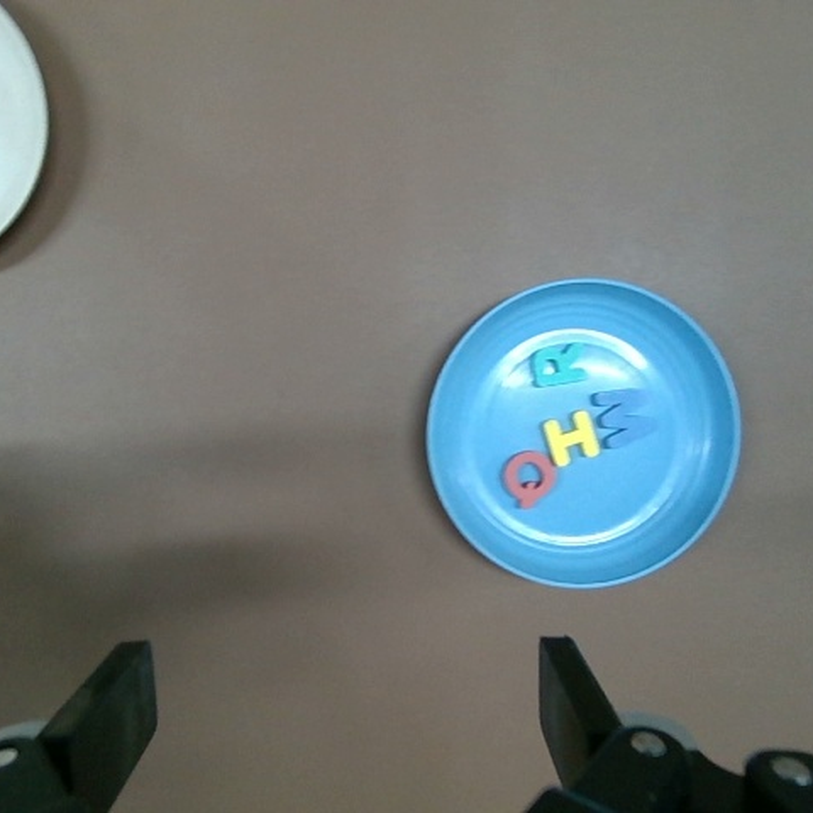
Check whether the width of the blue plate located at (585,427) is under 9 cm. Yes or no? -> no
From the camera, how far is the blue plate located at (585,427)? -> 43.0 cm
